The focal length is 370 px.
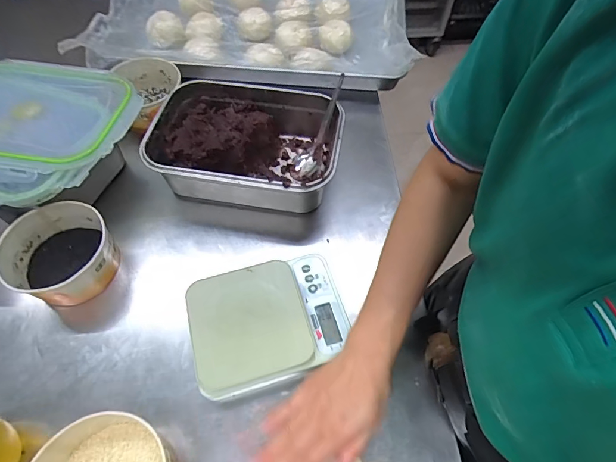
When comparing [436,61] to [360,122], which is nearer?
[360,122]

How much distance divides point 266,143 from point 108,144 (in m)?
0.23

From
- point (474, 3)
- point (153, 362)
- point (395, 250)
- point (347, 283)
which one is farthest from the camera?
point (474, 3)

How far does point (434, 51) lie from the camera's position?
7.226ft

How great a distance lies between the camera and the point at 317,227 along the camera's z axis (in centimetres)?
58.4

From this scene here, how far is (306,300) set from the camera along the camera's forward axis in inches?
19.22

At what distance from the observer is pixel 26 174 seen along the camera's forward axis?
490 millimetres

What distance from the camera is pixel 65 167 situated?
0.50 metres

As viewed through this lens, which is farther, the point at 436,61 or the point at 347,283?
the point at 436,61

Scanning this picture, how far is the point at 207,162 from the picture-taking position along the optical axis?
0.56 m

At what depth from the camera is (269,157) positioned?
2.080ft

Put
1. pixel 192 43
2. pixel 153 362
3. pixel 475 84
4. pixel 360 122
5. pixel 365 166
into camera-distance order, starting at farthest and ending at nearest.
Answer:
pixel 192 43 > pixel 360 122 > pixel 365 166 > pixel 153 362 > pixel 475 84

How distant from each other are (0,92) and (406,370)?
2.422 feet

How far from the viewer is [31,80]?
2.021ft

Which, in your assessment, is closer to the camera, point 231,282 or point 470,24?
point 231,282

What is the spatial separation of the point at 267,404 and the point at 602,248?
1.247 ft

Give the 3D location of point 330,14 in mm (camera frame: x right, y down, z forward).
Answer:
(50, -475, 817)

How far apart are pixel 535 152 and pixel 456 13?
7.554 ft

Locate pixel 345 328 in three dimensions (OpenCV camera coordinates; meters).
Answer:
(0.049, 0.125, 0.478)

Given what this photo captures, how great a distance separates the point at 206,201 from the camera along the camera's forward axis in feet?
1.98

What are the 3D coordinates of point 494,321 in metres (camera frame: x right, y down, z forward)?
(0.133, 0.065, 0.267)

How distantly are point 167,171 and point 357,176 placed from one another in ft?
0.95

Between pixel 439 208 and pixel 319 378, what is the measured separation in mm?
218
